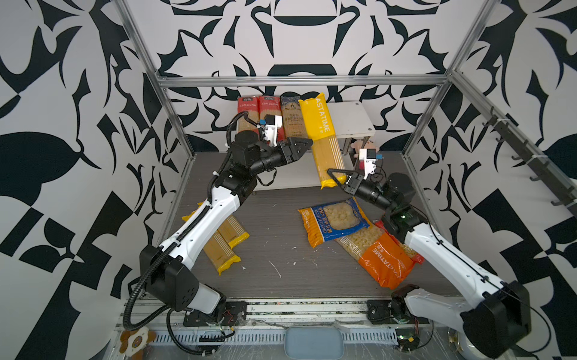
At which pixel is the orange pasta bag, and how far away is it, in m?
(382, 256), 0.848 m
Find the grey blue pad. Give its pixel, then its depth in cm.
(300, 341), 68.0 cm
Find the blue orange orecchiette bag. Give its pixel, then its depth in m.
(322, 223), 0.915 m
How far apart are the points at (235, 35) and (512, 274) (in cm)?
120.3
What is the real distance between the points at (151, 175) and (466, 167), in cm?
125.3
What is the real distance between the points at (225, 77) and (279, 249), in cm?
74.9
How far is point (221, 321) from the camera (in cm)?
73.1
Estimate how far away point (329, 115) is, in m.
0.715
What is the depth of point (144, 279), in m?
0.439
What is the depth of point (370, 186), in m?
0.628
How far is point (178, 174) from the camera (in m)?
1.185
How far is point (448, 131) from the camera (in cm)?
97.2
